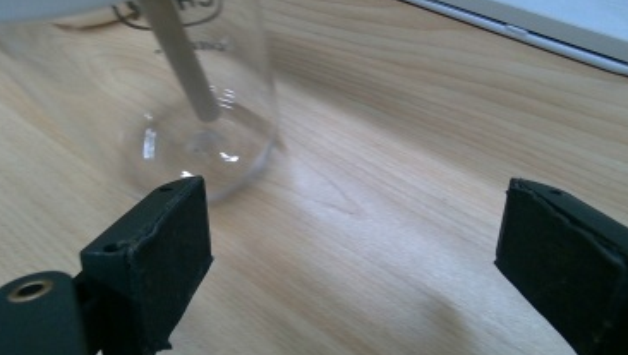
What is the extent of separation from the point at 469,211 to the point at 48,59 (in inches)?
8.91

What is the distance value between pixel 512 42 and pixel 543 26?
15 millimetres

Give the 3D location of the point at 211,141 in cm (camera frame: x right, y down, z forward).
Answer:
(-4.4, -1.6, 16.5)

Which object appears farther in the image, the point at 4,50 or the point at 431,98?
the point at 4,50

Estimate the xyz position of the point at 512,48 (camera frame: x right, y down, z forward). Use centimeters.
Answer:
(10.0, -6.5, 18.5)

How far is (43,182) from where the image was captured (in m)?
0.158

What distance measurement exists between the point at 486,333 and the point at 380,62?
13.0 centimetres

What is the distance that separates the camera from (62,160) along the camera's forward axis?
16.4 centimetres

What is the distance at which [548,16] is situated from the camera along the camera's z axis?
172 mm

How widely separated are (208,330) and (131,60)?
150 millimetres

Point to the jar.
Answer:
(208, 90)

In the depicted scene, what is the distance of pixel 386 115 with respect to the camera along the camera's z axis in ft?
0.544

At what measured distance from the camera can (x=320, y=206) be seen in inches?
5.61

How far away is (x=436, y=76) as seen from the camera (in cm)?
17.8

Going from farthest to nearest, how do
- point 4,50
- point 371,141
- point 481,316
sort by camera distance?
point 4,50
point 371,141
point 481,316

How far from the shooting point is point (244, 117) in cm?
17.1

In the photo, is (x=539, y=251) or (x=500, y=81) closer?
(x=539, y=251)

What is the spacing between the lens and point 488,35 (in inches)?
7.57
